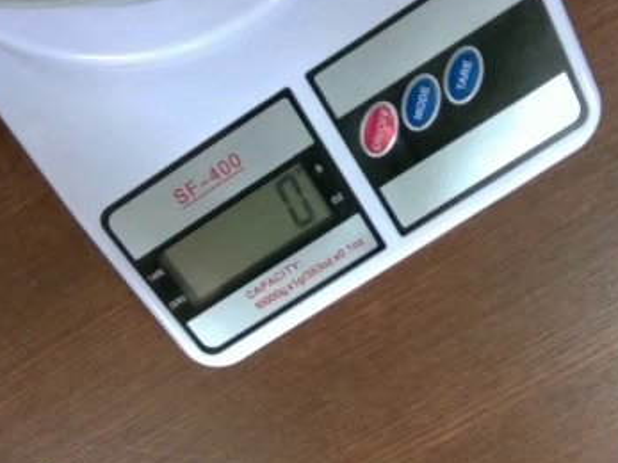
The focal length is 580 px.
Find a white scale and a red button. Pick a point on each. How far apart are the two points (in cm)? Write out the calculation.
White scale: pixel (269, 130), depth ≈ 16.8 cm
Red button: pixel (380, 120), depth ≈ 17.0 cm
Offset in the image plane ≈ 3.2 cm
Depth offset = 17.0 - 16.8 = 0.2 cm
Total distance = √(offset in the image plane² + depth offset²) = √(3.2² + 0.2²) = 3.2 cm
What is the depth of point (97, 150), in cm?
16.5
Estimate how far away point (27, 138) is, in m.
0.163
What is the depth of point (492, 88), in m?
0.170
